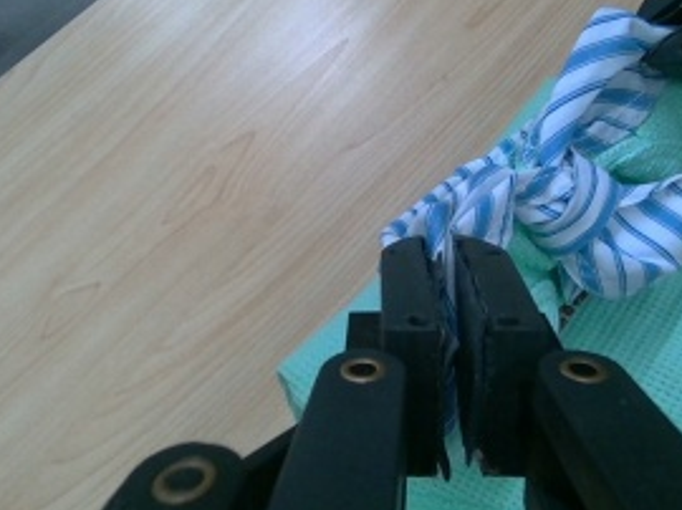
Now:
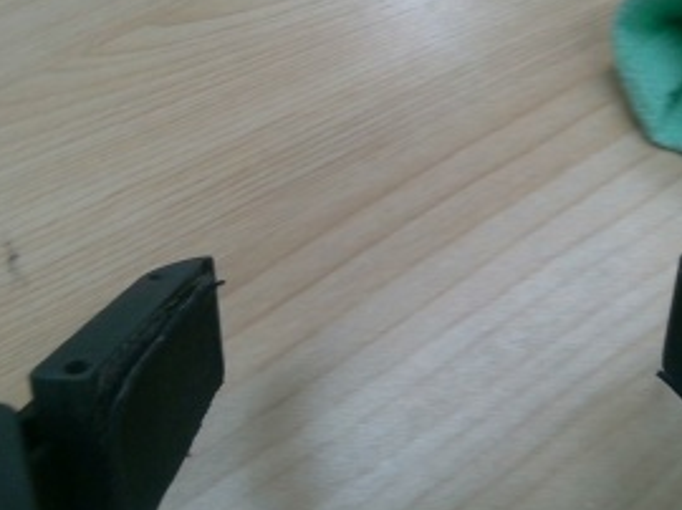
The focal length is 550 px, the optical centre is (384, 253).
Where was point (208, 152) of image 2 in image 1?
out of view
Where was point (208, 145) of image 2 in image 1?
out of view
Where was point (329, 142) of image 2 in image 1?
out of view
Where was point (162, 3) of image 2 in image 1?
out of view
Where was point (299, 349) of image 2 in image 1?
out of view
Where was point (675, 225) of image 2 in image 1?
out of view
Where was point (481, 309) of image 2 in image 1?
out of view
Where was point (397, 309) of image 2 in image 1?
out of view
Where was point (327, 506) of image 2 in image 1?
out of view
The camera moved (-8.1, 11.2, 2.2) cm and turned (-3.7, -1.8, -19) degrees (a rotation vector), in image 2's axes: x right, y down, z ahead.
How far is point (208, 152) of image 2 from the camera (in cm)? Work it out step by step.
Same point in image 1: out of view, so can't triangulate
Depth by eye ≈ 15.5 cm
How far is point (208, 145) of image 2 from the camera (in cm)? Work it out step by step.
Same point in image 1: out of view, so can't triangulate
Depth by eye ≈ 15.6 cm
